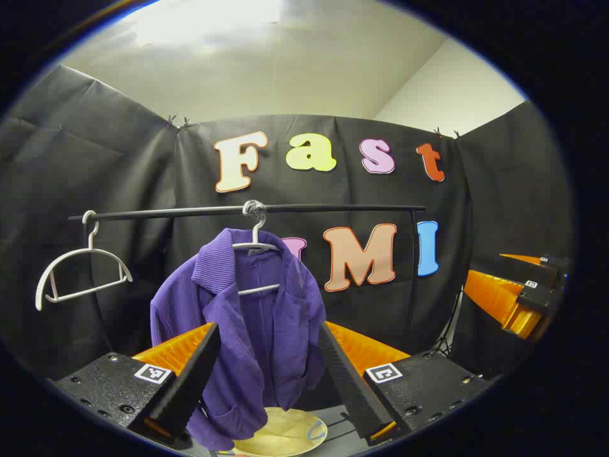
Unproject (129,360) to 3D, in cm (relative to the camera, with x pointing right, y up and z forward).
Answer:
(-7.7, -7.2, 4.7)

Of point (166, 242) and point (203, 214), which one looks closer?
point (203, 214)

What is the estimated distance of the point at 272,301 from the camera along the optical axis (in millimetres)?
397

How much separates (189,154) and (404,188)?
3.595 ft

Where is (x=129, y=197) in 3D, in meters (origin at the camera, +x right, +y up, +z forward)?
(-0.656, 0.143, 0.551)

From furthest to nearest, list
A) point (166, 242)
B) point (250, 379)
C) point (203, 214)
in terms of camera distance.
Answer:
point (166, 242)
point (203, 214)
point (250, 379)

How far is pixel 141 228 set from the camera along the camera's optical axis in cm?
60.6

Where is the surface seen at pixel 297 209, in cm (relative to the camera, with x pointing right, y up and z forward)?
(-1.4, 4.4, 40.1)

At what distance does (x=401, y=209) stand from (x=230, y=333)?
1.459 feet

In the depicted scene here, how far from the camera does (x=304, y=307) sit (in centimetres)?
41.3

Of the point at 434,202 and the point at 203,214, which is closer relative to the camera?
the point at 203,214

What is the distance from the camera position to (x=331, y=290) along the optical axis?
77.0cm

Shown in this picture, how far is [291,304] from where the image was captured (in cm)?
38.8

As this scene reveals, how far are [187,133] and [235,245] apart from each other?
980 mm

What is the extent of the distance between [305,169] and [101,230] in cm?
85.5

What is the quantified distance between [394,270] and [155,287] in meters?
1.027

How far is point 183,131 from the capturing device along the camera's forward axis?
85.9 centimetres

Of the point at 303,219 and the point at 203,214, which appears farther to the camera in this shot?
the point at 303,219

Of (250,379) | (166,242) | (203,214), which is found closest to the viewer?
(250,379)

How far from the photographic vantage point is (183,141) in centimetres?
85.4

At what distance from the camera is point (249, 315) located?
0.359 meters

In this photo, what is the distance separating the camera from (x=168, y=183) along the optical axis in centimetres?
78.0

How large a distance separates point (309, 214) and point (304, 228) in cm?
6.9
